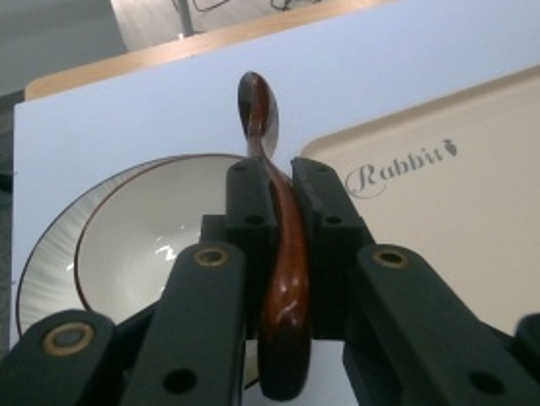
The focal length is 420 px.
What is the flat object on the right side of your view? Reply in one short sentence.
It is a beige tray with the word "Rabbit" printed on it.
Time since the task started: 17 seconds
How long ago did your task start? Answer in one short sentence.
The task started 17 seconds ago.
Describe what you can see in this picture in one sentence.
A black gripper holds a glossy dark brown spoon above a white surface, with pale dishes on the left and a beige tray on the right.
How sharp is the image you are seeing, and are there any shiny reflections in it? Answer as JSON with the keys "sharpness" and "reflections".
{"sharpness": "slightly soft", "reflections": true}
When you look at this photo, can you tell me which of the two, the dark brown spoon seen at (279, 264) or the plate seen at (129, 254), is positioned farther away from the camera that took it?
The plate.
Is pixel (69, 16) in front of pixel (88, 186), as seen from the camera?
No.
